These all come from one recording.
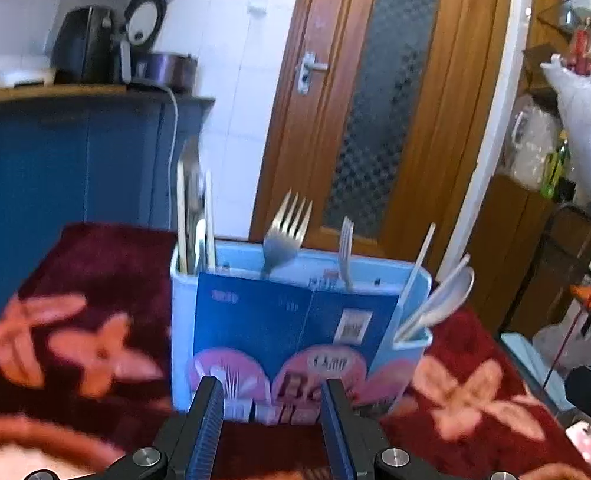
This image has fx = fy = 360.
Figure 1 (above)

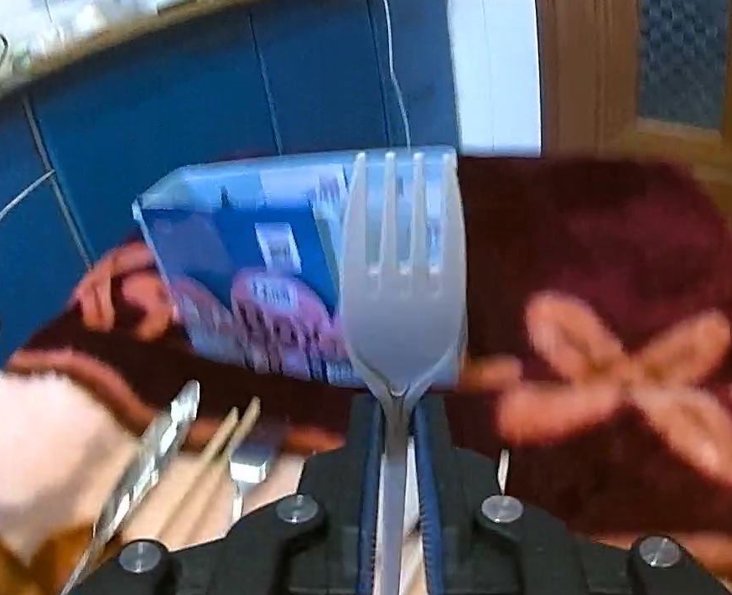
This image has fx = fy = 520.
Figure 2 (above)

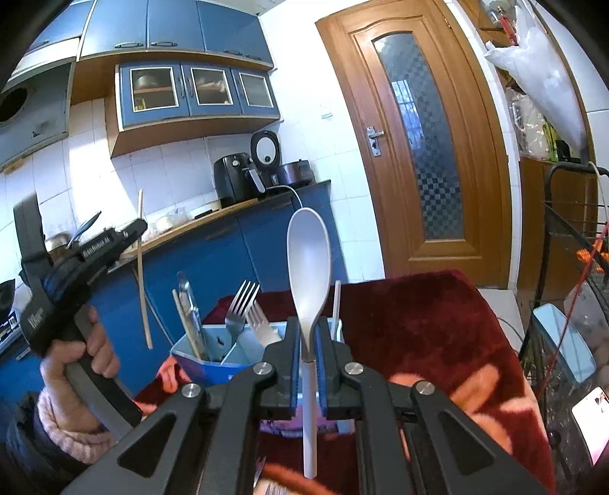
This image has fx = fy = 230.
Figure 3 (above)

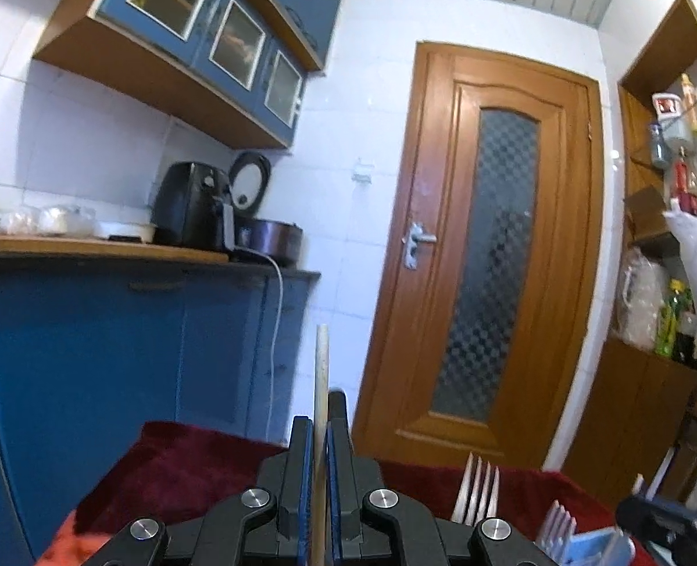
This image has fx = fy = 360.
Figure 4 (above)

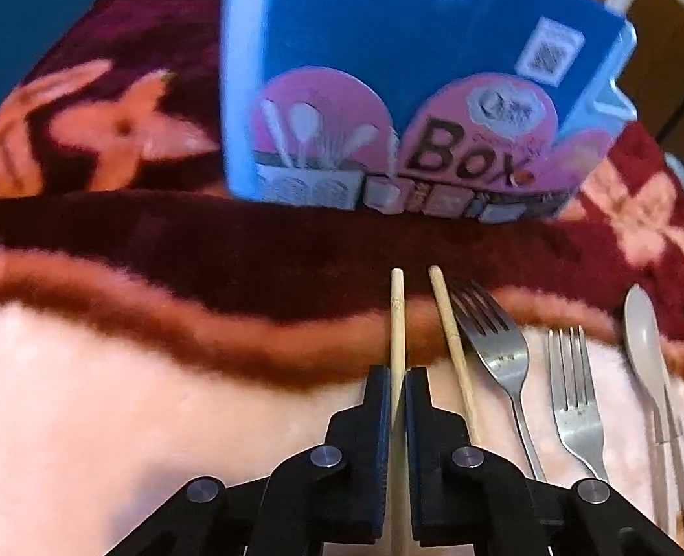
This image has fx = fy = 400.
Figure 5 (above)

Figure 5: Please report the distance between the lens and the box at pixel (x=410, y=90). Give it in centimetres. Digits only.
12.2

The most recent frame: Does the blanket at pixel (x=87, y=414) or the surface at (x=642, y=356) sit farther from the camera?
surface at (x=642, y=356)

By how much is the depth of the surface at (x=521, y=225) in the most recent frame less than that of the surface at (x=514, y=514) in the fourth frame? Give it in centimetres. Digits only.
11.9

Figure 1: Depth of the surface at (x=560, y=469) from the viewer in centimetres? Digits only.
22.3

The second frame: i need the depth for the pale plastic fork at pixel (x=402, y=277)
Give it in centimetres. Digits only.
10.2

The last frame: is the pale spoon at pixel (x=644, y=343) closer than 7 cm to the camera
No.

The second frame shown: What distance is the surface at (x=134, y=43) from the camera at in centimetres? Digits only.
70.8

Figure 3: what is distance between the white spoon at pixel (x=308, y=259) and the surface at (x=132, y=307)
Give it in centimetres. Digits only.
71.7

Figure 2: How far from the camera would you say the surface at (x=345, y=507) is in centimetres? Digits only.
7.5

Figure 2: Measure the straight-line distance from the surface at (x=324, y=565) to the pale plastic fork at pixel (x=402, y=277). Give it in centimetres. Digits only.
5.7

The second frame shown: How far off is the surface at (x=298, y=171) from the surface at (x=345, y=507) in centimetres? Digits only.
25.3

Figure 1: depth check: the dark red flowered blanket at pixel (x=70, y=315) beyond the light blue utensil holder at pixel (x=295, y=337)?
Yes.

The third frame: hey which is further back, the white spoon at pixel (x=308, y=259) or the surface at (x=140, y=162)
surface at (x=140, y=162)

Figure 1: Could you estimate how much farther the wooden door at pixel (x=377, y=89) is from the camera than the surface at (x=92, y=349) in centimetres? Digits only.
109.2

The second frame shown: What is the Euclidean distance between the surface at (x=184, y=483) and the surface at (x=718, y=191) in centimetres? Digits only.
149.7

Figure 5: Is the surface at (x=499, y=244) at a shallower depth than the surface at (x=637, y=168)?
Yes.

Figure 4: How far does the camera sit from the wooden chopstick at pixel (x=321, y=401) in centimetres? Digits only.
12.3

